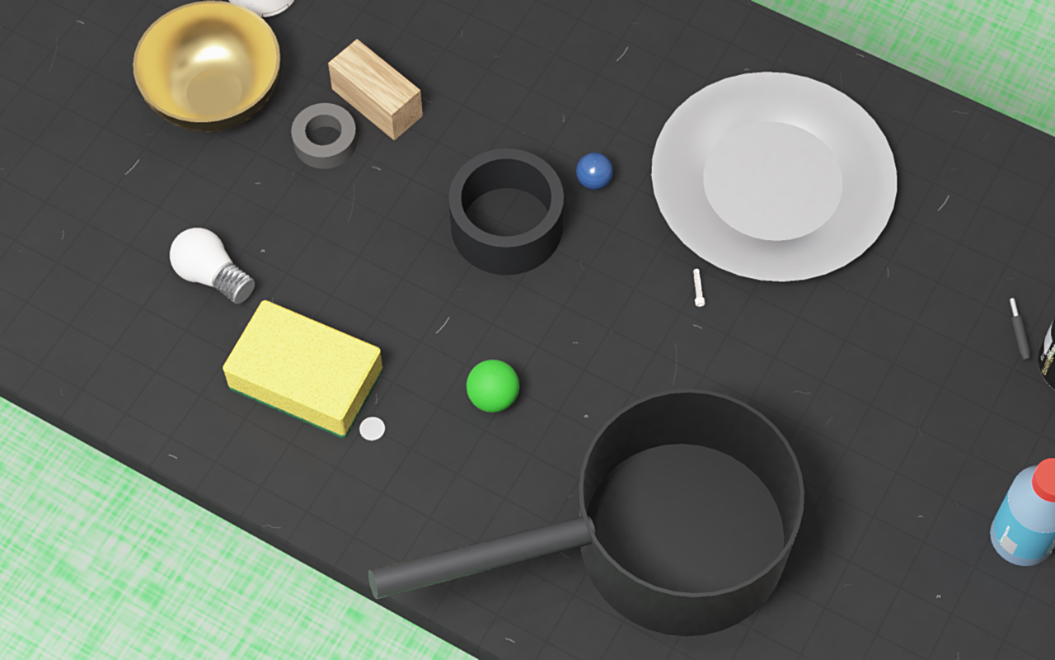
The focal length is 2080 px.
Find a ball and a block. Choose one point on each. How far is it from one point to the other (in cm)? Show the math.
Ball: at (493, 386), depth ≈ 166.7 cm
Block: at (375, 89), depth ≈ 179.8 cm
Gap across the image ≈ 27.4 cm
Depth gap = 179.8 - 166.7 = 13.1 cm
Straight-line distance = sqrt(gap across the image^2 + depth gap^2) = sqrt(27.4^2 + 13.1^2) = 30.4 cm
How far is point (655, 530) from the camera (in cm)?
164.9
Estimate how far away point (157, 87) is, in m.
1.828
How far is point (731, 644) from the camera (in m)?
1.609
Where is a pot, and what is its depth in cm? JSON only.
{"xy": [661, 516], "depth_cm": 165.4}
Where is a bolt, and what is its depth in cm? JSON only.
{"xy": [698, 289], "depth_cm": 174.7}
